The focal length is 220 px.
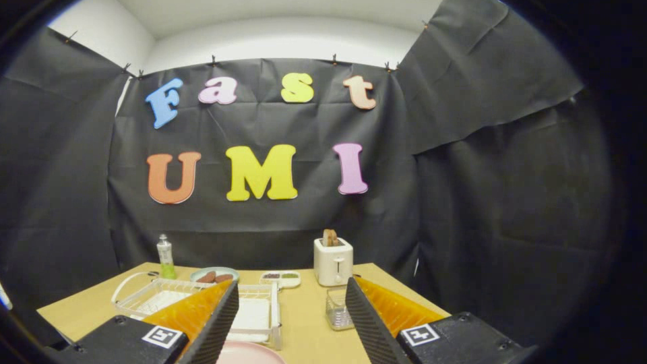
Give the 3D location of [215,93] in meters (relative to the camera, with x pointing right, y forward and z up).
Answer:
(-0.607, 1.060, 0.616)

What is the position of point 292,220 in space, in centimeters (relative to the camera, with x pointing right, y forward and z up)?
(-15.5, 106.6, -22.2)

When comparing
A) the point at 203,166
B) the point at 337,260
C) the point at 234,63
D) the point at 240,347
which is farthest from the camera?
the point at 234,63

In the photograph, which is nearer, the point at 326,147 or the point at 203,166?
the point at 203,166

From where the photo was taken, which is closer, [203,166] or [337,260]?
[337,260]

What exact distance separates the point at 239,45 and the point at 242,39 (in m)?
0.12

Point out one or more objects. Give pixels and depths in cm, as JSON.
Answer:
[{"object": "tabletop", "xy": [321, 347], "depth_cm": 33.3}]

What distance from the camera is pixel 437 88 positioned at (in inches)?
37.22

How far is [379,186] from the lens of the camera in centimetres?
121.3

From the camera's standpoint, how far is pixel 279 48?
125.1 centimetres

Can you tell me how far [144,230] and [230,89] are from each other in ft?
3.40

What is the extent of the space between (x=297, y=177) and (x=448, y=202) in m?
0.80

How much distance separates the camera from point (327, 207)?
1.12 m

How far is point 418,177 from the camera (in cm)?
122.8

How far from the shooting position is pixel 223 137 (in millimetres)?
1042

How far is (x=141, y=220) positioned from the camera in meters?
0.84

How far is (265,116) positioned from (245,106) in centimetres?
13.4

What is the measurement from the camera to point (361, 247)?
3.741 ft
